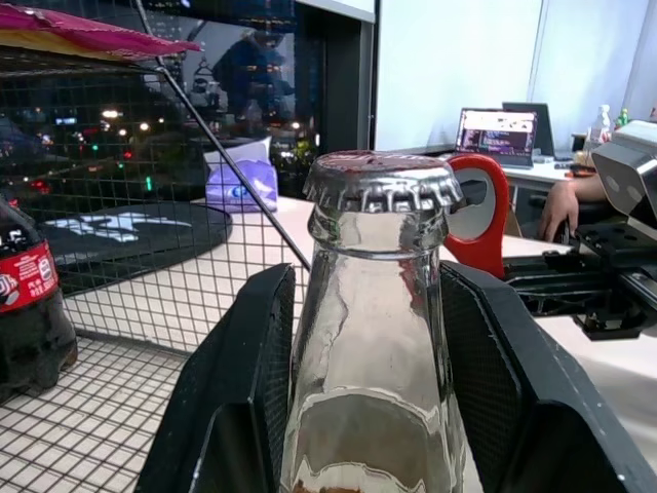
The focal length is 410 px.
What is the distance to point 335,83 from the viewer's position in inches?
43.52

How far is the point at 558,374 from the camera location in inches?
2.37

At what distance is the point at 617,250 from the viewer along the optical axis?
0.192 meters

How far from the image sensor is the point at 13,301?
239mm

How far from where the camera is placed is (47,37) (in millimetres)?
134

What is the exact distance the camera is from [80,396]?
0.835 ft

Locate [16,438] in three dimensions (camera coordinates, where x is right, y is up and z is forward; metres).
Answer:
(-0.175, -0.108, 0.222)

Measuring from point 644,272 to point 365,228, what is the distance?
0.592 feet

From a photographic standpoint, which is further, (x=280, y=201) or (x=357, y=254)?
(x=280, y=201)

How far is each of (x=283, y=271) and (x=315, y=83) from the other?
104.3cm

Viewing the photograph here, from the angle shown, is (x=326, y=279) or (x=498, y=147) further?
(x=498, y=147)

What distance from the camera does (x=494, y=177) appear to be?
18.6 centimetres

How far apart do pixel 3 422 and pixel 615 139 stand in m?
0.371

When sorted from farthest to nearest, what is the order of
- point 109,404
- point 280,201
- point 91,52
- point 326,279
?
1. point 280,201
2. point 109,404
3. point 91,52
4. point 326,279

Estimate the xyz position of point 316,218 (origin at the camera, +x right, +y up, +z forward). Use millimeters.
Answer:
(-3, 6, 87)

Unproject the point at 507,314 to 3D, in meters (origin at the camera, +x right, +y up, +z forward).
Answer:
(0.032, -0.012, 0.072)

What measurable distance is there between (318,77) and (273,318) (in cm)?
106.9

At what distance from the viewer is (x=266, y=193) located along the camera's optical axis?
2.219 ft

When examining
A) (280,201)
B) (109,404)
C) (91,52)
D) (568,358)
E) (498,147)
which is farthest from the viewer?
(498,147)

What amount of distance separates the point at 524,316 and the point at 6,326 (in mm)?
286

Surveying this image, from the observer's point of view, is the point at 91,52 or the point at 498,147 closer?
the point at 91,52

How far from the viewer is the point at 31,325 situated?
0.250 meters
